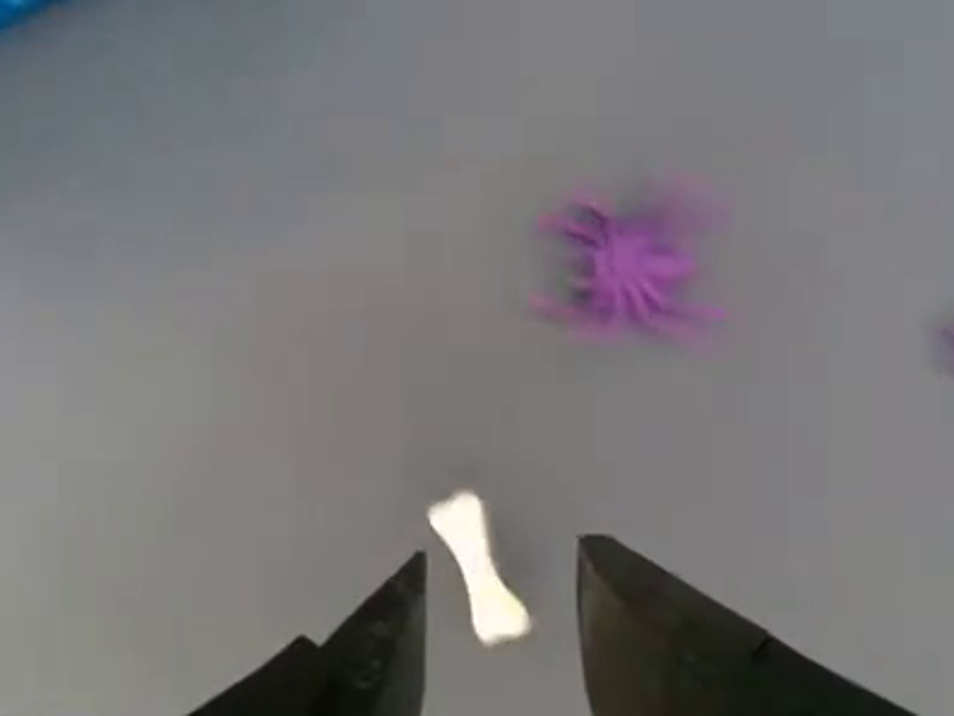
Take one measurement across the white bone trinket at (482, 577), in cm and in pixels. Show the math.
Physical size ≈ 2.7 cm
Edges: (449, 496), (509, 640)
Size in pixels = √((509 - 449)² + (640 - 496)²) = 156 px
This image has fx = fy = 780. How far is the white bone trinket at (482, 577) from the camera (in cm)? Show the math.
Distance from the camera = focal length × physical size / size in pixels = 780 × 2.7 / 156 = 13.5 cm
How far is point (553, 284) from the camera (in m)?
0.130
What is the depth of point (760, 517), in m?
0.130
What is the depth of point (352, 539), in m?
0.134
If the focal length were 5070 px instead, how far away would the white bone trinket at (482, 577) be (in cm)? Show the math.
Distance from the camera = focal length × physical size / size in pixels = 5070 × 2.7 / 156 = 87.8 cm
